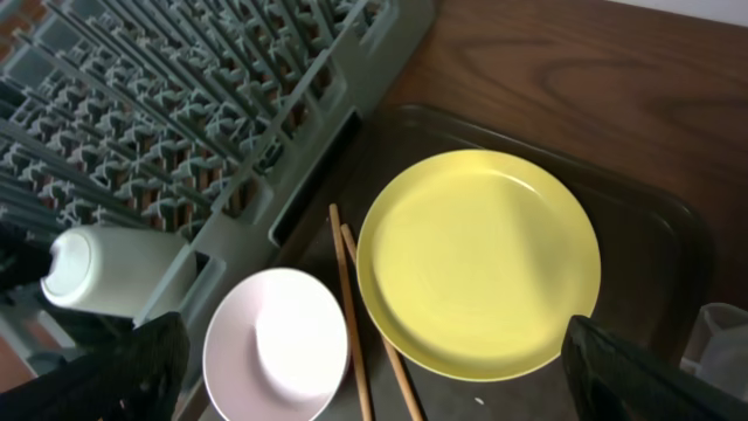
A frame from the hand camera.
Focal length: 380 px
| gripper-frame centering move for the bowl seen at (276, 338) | 0.084 m left; 0.171 m down. |
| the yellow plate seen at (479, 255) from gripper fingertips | 0.239 m. |
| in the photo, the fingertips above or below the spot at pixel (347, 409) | Above. |
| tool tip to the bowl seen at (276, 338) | 0.265 m. |
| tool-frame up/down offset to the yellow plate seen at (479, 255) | 0.095 m down. |
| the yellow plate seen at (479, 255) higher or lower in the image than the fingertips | Higher. |
